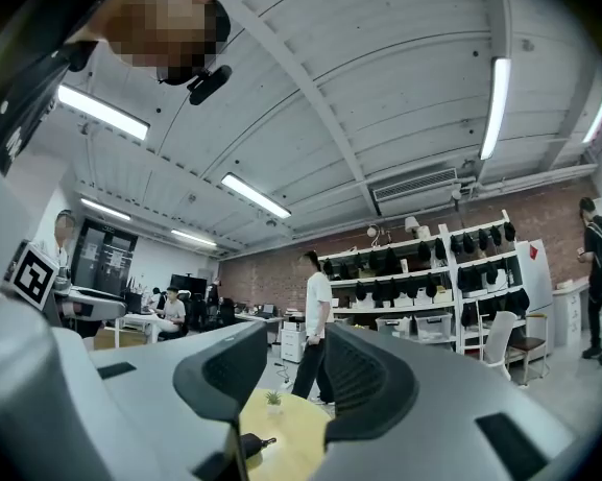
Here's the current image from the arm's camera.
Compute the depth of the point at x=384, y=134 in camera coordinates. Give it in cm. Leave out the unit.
156

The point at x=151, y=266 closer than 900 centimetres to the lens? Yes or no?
Yes.

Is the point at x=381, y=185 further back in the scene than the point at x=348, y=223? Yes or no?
No.

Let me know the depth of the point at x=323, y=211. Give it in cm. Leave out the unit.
320

